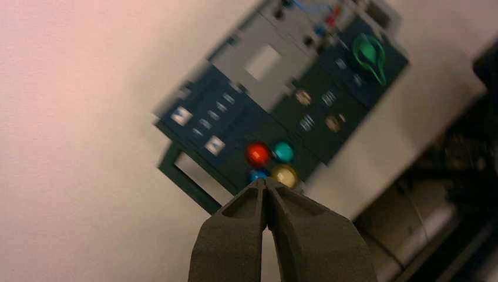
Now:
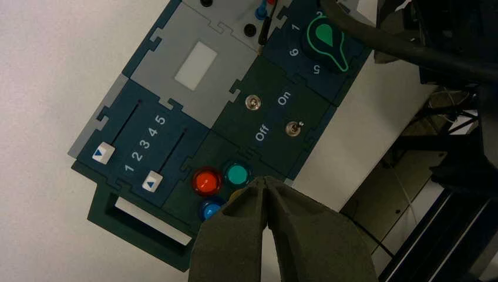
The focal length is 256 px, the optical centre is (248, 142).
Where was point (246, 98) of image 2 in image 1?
[297, 93]
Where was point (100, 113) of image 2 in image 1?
[183, 85]
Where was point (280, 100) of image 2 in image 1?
[325, 98]
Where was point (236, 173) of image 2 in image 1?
[283, 150]
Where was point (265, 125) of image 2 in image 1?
[310, 116]
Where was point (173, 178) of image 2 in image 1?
[231, 146]
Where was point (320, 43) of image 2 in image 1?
[364, 59]
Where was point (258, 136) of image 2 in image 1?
[303, 124]
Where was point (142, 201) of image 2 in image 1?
[203, 161]
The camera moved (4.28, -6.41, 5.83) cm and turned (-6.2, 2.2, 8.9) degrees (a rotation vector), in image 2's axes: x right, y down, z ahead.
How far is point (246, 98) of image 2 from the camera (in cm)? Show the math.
In image 1: (297, 93)
Lens distortion: small
Without the rotation = (297, 93) rotated by (6.2, -2.2, -8.9) degrees = (278, 58)
Parallax in y = 58 - 98 = -40 px
Pixels from centre = 58 - 142 = -84 px
Depth = (focal length * move down - pixels from centre * move ahead) / parallax = (256 * (-6.41) - (-84) * 5.83) / (-40) = (-1640.96 - (-489.72)) / (-40) = -1151.24 / (-40) = 28.8 cm
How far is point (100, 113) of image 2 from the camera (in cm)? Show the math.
In image 1: (183, 85)
Lens distortion: small
Without the rotation = (183, 85) rotated by (6.2, -2.2, -8.9) degrees = (160, 66)
Parallax in x = 160 - 100 = 60 px
Pixels from centre = 160 - 248 = -88 px
Depth = (focal length * move right - pixels from centre * move ahead) / parallax = (256 * 4.28 - (-88) * 5.83) / 60 = (1095.68 - (-513.04)) / 60 = 1608.72 / 60 = 26.8 cm
